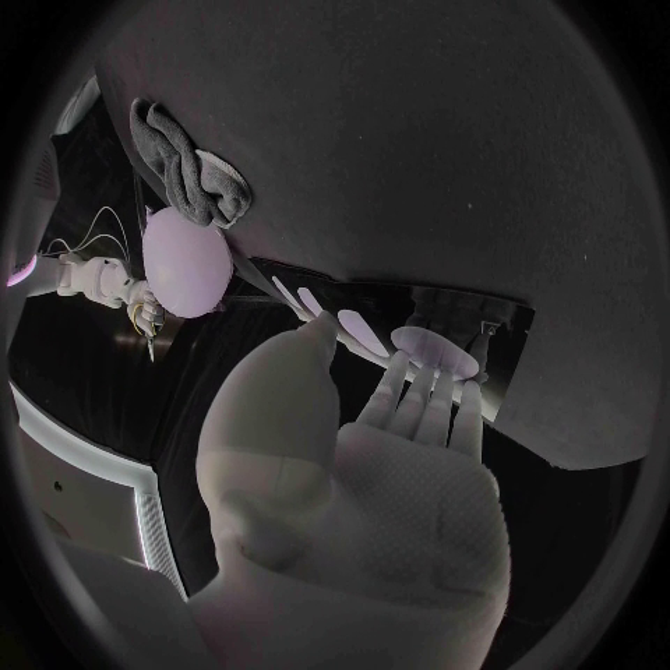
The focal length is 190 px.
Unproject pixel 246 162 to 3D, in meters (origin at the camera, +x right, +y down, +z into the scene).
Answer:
(-0.068, -0.102, 0.109)

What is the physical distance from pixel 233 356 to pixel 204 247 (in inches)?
36.03

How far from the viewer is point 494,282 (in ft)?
0.226

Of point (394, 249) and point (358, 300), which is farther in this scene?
point (358, 300)

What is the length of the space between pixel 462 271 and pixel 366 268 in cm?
7.0

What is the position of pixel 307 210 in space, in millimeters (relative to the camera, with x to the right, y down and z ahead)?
(-21, -69, 120)

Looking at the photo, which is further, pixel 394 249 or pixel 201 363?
pixel 201 363

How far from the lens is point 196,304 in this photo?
0.282m

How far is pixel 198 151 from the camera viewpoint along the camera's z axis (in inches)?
4.62

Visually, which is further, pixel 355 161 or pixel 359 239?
pixel 359 239

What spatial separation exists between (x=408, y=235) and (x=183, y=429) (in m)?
1.629

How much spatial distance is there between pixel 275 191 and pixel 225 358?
1.185m

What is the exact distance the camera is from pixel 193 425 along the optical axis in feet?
3.328

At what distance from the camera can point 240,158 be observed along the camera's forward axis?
10.8 centimetres

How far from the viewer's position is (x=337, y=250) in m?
0.140

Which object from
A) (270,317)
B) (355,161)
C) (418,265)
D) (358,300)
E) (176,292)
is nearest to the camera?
(355,161)

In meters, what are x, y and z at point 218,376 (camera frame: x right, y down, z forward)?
(-0.754, 0.213, 1.050)

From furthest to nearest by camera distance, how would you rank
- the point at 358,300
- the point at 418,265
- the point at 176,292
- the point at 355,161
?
the point at 176,292 → the point at 358,300 → the point at 418,265 → the point at 355,161

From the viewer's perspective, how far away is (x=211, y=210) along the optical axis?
0.151 m

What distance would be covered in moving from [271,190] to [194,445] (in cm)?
137.2

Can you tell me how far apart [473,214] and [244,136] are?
13.4 centimetres

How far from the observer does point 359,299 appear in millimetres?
172

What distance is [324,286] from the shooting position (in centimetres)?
19.9
